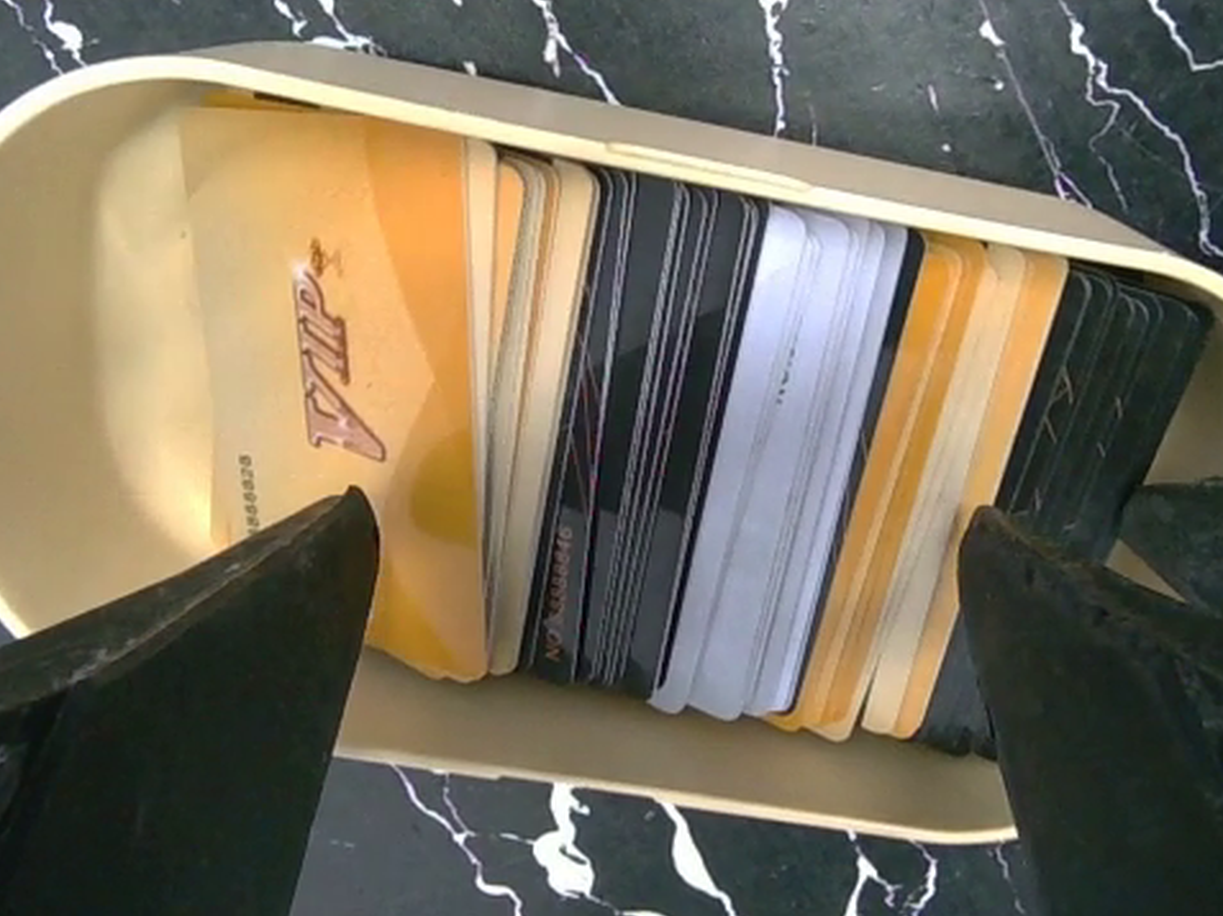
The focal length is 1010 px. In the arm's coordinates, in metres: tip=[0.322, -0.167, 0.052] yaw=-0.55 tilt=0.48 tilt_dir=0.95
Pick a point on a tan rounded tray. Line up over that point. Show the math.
Tan rounded tray: at (642, 740)
Where the gripper would land: (660, 515)
Error right in the picture ~ -0.003 m
Error up in the picture ~ -0.043 m
Picture right, in the arm's axes = (cos(yaw), sin(yaw)) = (cos(-0.55), sin(-0.55)) = (0.853, -0.523)
Picture up, in the arm's axes = (-sin(yaw), cos(yaw)) = (0.523, 0.853)
Move = error right * picture right + error up * picture up = -0.003 * (0.853, -0.523) + (-0.043) * (0.523, 0.853) = (-0.025, -0.035) m
Goal = tip + move = (0.322, -0.167) + (-0.025, -0.035) = (0.297, -0.202) m
Distance to move = sqrt((-0.025)**2 + (-0.035)**2) = 0.043 m
Lined up to begin with (within 0.02 m)? 0.043 >= 0.02, so no
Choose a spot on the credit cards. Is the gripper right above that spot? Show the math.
Credit cards: at (719, 470)
Where the gripper would land: (660, 515)
Error right in the picture ~ 0.008 m
Error up in the picture ~ 0.007 m
Picture right, in the arm's axes = (cos(yaw), sin(yaw)) = (cos(-0.55), sin(-0.55)) = (0.853, -0.523)
Picture up, in the arm's axes = (-sin(yaw), cos(yaw)) = (0.523, 0.853)
Move = error right * picture right + error up * picture up = 0.008 * (0.853, -0.523) + 0.007 * (0.523, 0.853) = (0.010, 0.002) m
Goal = tip + move = (0.322, -0.167) + (0.010, 0.002) = (0.332, -0.165) m
Distance to move = sqrt(0.010**2 + 0.002**2) = 0.010 m
Lined up (within 0.02 m)? 0.010 < 0.02, so yes
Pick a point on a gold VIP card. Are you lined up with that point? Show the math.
Gold VIP card: at (334, 368)
Where the gripper would land: (660, 515)
Error right in the picture ~ -0.047 m
Error up in the picture ~ 0.023 m
Picture right, in the arm's axes = (cos(yaw), sin(yaw)) = (cos(-0.55), sin(-0.55)) = (0.853, -0.523)
Picture up, in the arm's axes = (-sin(yaw), cos(yaw)) = (0.523, 0.853)
Move = error right * picture right + error up * picture up = -0.047 * (0.853, -0.523) + 0.023 * (0.523, 0.853) = (-0.028, 0.044) m
Goal = tip + move = (0.322, -0.167) + (-0.028, 0.044) = (0.294, -0.123) m
Distance to move = sqrt((-0.028)**2 + 0.044**2) = 0.052 m
Lined up (within 0.02 m)? 0.052 >= 0.02, so no
